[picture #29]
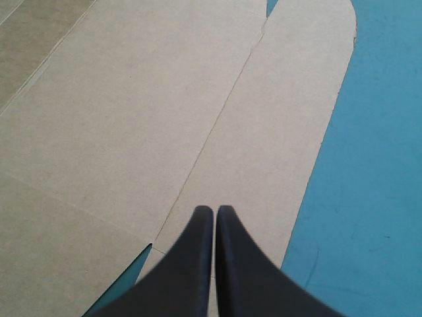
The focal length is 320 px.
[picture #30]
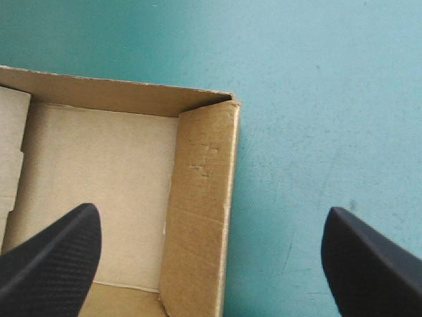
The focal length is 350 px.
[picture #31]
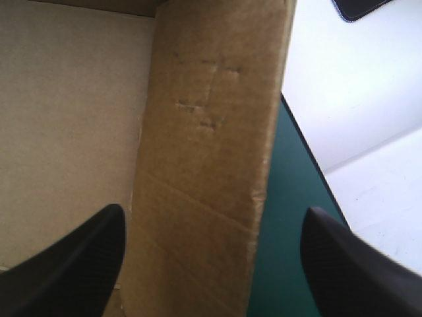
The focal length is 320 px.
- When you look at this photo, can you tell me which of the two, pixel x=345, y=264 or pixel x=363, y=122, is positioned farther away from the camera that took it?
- pixel x=363, y=122
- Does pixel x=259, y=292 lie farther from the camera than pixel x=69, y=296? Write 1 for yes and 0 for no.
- 1
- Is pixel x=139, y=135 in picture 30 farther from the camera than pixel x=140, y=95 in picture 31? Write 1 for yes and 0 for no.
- 1
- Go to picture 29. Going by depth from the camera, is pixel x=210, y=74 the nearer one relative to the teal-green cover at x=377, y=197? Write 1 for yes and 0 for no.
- 0
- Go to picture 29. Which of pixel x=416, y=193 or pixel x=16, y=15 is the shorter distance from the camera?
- pixel x=416, y=193
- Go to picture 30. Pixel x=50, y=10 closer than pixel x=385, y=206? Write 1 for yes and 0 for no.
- 0
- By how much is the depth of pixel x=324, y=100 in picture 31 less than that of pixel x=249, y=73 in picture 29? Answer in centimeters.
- 8.6 centimetres
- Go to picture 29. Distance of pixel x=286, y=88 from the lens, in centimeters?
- about 33.3 centimetres
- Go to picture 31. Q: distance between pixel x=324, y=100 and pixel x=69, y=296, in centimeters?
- about 22.7 centimetres
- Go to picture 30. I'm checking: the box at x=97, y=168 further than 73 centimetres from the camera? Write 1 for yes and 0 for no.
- 0
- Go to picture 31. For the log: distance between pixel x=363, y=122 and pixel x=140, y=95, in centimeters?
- about 17.1 centimetres
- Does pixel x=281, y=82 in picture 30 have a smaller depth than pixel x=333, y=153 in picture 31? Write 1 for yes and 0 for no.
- 0
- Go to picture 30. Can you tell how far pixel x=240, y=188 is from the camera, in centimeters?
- about 35.9 centimetres
